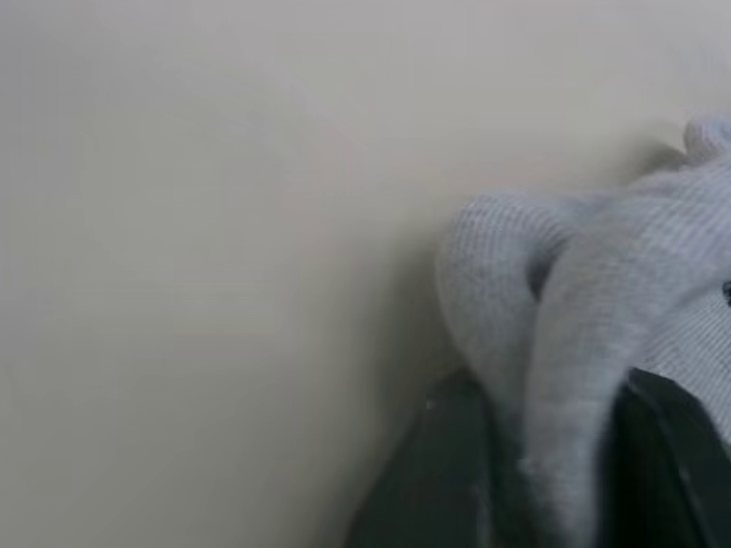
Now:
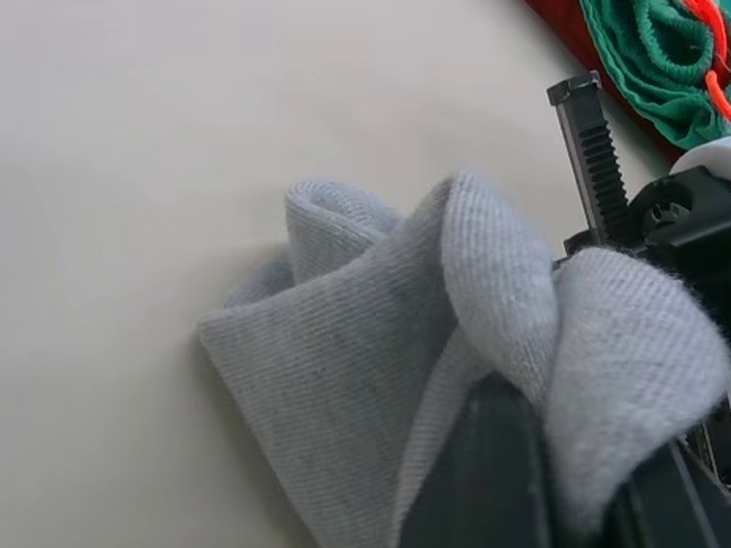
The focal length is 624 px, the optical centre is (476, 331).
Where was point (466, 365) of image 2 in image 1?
moved
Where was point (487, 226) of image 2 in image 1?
moved
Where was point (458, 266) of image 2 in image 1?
moved
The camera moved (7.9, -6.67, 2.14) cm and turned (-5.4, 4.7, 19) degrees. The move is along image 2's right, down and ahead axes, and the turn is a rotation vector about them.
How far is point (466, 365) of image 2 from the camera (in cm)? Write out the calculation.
In image 1: it moved, so can't triangulate
Estimated depth ≈ 8.7 cm
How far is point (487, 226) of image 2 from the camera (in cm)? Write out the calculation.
In image 1: it moved, so can't triangulate
Estimated depth ≈ 8.9 cm
